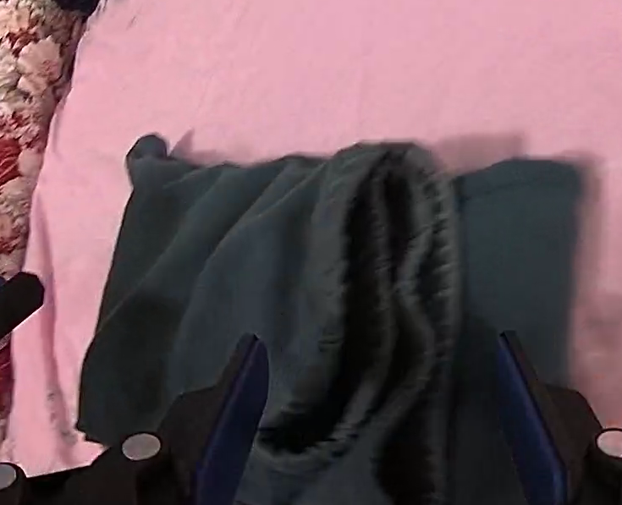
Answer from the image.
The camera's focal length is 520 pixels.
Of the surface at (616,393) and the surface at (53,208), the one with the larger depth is the surface at (53,208).
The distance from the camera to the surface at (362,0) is 9.7in.
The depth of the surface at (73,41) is 25.3in.
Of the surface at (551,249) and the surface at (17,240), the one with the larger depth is the surface at (17,240).
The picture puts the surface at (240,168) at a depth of 9.5in.
